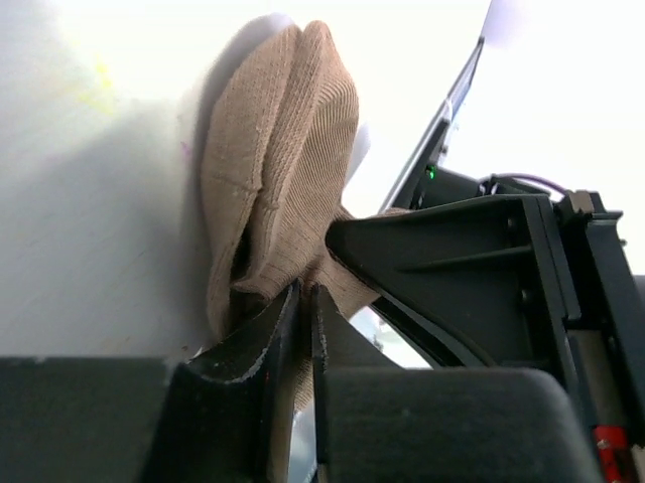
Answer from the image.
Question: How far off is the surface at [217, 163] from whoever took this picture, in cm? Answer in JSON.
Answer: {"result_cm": 9.2}

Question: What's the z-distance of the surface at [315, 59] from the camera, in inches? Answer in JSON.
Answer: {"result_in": 3.7}

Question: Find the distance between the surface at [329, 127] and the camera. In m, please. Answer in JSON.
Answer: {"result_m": 0.116}

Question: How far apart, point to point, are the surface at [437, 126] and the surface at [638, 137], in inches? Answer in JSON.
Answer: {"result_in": 12.9}

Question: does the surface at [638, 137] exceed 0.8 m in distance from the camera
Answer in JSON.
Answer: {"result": false}

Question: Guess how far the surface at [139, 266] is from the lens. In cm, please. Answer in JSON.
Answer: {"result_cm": 9.0}

